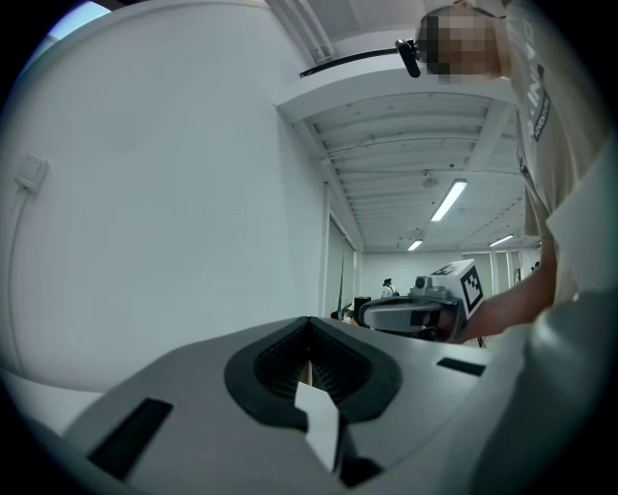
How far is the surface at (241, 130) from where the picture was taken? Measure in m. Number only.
0.599
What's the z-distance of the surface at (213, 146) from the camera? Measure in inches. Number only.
18.9
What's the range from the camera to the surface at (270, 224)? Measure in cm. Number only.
83.4
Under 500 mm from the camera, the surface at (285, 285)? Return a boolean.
false
